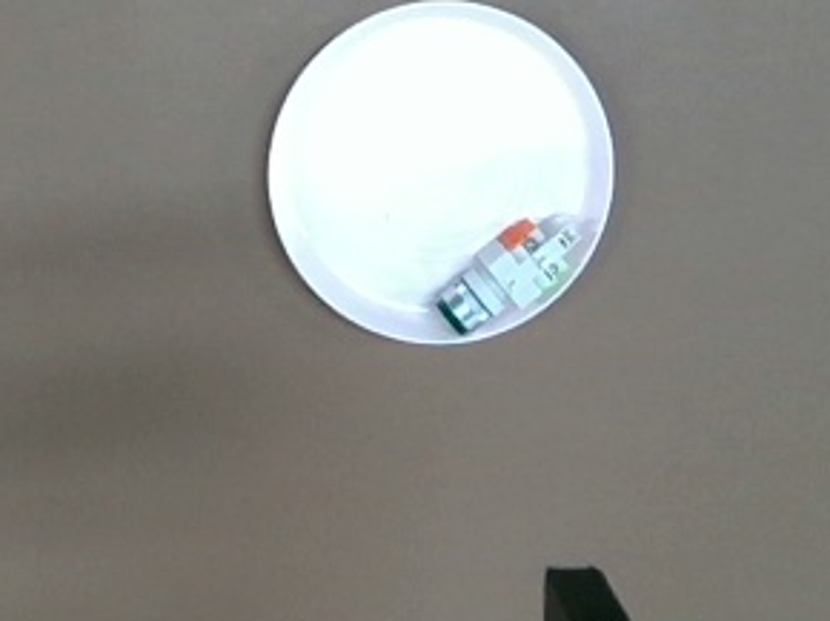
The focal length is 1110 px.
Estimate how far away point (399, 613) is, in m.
0.641
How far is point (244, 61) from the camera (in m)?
0.601
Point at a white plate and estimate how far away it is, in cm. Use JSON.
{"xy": [359, 141], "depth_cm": 60.1}
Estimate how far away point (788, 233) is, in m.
0.612
